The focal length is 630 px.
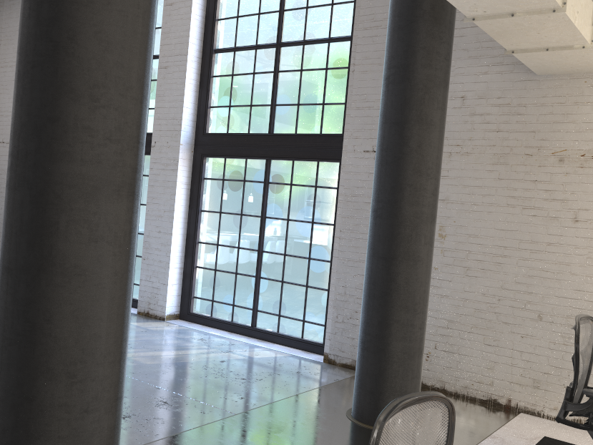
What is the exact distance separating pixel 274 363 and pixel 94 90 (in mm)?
4711

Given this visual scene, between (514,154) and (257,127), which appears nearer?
(514,154)

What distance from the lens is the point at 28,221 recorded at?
2352 millimetres

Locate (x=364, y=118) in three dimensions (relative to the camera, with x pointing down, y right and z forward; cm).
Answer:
(-110, 71, 669)

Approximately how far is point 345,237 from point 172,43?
3.71m

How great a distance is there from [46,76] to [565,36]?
3630mm

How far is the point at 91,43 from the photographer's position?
2.34m

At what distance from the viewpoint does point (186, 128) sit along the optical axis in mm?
8315

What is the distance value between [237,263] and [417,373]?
11.7 ft

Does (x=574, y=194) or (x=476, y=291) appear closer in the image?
(x=574, y=194)

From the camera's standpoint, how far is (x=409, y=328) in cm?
491

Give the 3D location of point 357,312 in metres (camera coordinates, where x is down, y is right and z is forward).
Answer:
(0.94, 0.64, 6.67)

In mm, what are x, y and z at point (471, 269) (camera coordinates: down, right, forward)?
(439, 1642, 5986)

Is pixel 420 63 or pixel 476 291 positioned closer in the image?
pixel 420 63

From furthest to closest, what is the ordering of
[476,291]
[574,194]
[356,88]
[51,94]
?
[356,88] > [476,291] > [574,194] > [51,94]

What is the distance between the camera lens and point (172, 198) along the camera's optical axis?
8.30 m

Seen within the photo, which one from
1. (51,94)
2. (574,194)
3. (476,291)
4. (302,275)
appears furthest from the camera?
(302,275)

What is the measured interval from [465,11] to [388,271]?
6.40ft

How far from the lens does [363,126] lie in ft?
22.0

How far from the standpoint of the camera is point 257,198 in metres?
7.89

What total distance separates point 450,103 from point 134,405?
156 inches

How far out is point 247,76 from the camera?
8.05 m

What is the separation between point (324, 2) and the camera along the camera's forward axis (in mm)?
7411
